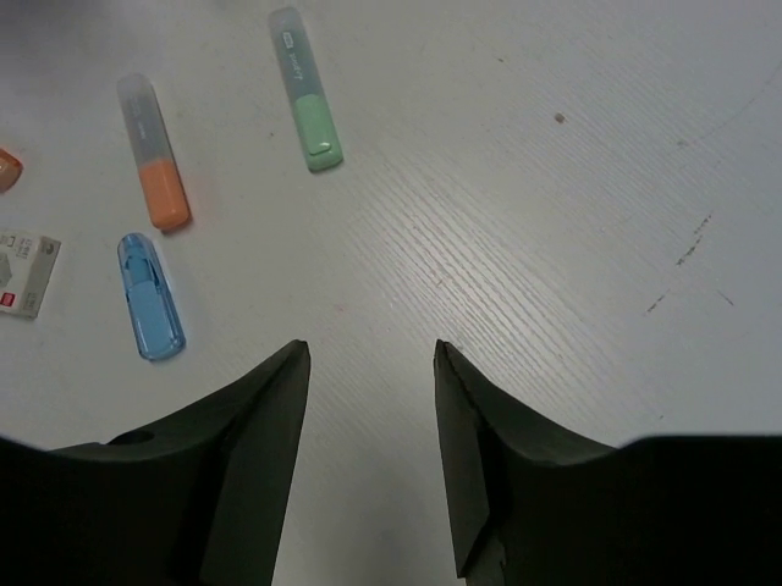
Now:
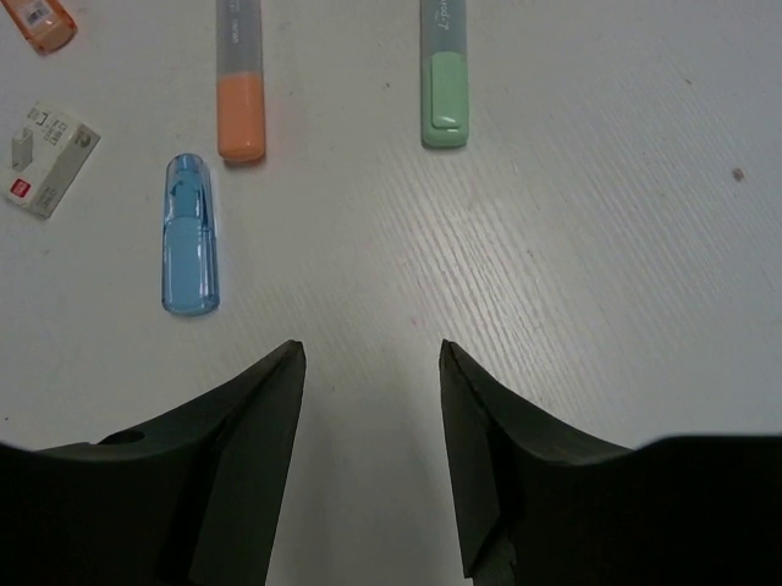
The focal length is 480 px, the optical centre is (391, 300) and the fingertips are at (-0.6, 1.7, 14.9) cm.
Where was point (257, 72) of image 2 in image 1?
[167, 155]
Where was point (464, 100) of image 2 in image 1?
[331, 127]
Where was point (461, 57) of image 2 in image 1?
[318, 95]
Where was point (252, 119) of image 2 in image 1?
[172, 191]
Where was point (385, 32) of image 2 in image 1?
[259, 95]
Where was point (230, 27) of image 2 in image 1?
[137, 128]
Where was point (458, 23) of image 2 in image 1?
[310, 71]
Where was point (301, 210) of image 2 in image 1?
[231, 251]
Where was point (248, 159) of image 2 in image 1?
[178, 223]
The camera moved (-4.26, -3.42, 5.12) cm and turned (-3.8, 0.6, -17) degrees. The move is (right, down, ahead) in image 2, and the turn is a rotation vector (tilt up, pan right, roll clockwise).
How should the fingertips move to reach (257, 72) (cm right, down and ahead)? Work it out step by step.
In image 1: (167, 155)
Lens distortion: small
With the camera's turn undone = (167, 155) rotated by (3.8, -0.6, 17) degrees = (213, 57)
Shift in x = 213 - 257 = -44 px
Pixels from centre = 213 - 391 = -178 px
Depth = (focal length · move right - pixels from centre · move ahead) / shift = (480 · (-4.26) - (-178) · 5.12) / (-44) = (-2044.8 - (-911.36)) / (-44) = -1133.44 / (-44) = 25.8 cm
Right of the camera ≈ -7.3 cm
Down from the camera ≈ -12.3 cm
From the fingertips = (right, down, depth) - fingertips = (-7.3, -12.3, 25.8) - (-0.6, 1.7, 14.9) = (-6.7, -14.0, 10.9) cm
If I closed now, would that point be between the fingertips? no
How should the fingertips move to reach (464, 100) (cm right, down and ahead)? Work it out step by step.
In image 1: (331, 127)
Lens distortion: small
With the camera's turn undone = (331, 127) rotated by (3.8, -0.6, 17) degrees = (384, 79)
Shift in x = 384 - 464 = -80 px
Pixels from centre = 384 - 391 = -7 px
Depth = (focal length · move right - pixels from centre · move ahead) / shift = (480 · (-4.26) - (-7) · 5.12) / (-80) = (-2044.8 - (-35.84)) / (-80) = -2008.96 / (-80) = 25.1 cm
Right of the camera = (x - centre x) · depth / focal length = (464 - 391) · 25.1 / 480 = 3.8 cm
Down from the camera = (y - centre y) · depth / focal length = (100 - 300) · 25.1 / 480 = -10.5 cm
From the fingertips = (right, down, depth) - fingertips = (3.8, -10.5, 25.1) - (-0.6, 1.7, 14.9) = (4.4, -12.2, 10.2) cm
If I closed now, would that point be between the fingertips? no
